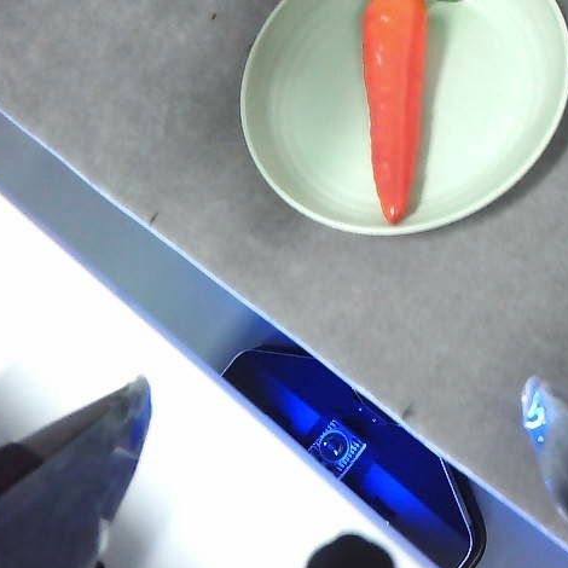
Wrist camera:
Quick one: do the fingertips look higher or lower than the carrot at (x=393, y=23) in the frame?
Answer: lower
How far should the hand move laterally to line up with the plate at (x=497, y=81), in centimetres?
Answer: right 9.6 centimetres
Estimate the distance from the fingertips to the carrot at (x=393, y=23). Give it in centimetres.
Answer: around 27.2 centimetres
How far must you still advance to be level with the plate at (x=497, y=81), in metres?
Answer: around 0.244 metres
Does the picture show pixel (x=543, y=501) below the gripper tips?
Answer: yes
